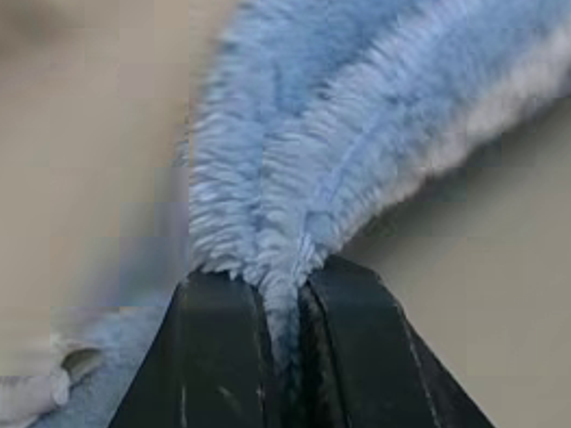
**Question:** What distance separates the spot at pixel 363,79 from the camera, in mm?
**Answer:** Roughly 100 mm.

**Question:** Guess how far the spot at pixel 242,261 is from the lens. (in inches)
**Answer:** Roughly 3.5 in.

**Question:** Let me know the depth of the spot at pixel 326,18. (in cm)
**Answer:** Roughly 10.3 cm.

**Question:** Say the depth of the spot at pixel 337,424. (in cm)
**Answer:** Roughly 6.9 cm.

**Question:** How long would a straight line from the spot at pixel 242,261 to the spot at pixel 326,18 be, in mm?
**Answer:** Roughly 33 mm.

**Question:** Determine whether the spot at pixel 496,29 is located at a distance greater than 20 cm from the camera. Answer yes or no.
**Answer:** No.

